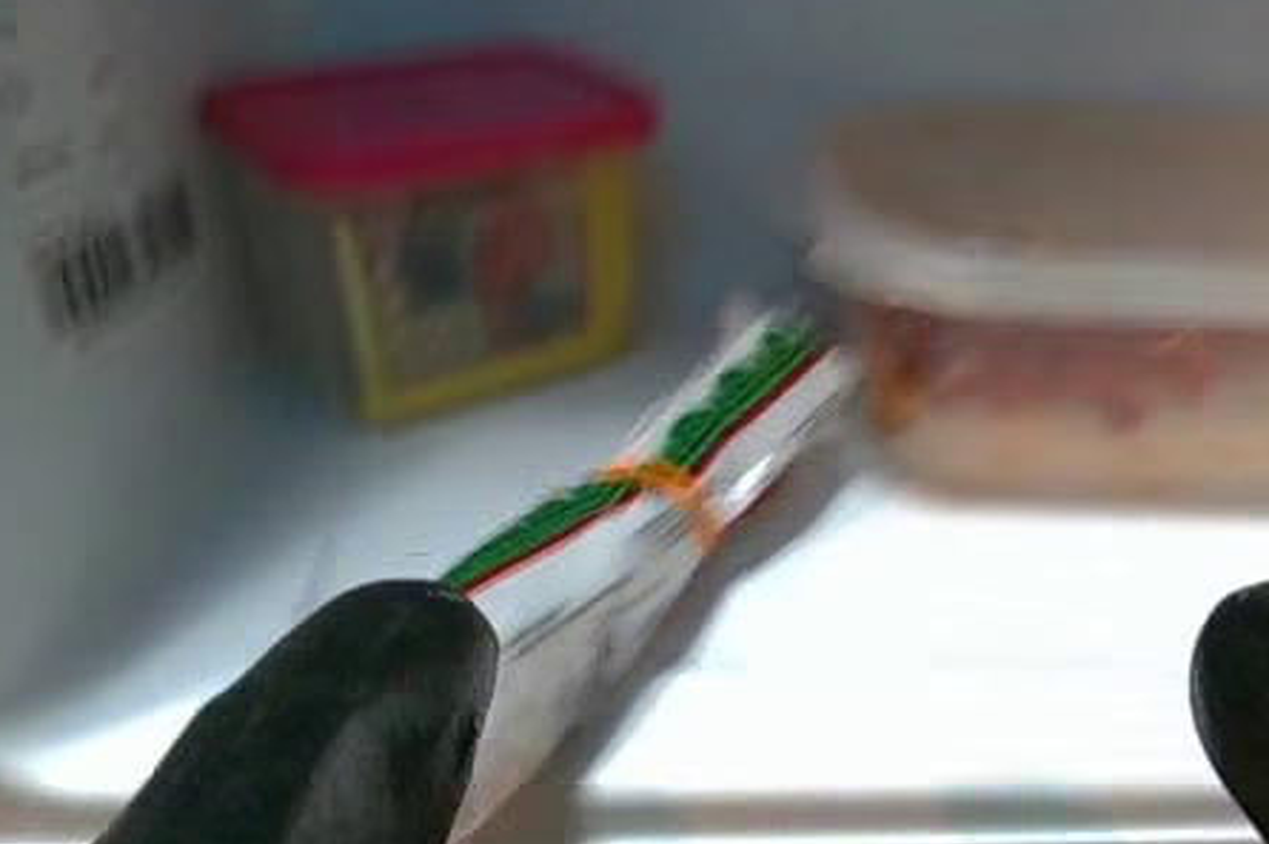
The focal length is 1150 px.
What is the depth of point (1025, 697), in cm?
20.0
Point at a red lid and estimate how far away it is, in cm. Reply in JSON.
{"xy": [554, 115], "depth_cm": 24.3}
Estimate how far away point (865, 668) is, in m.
0.203
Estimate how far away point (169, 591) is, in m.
0.201
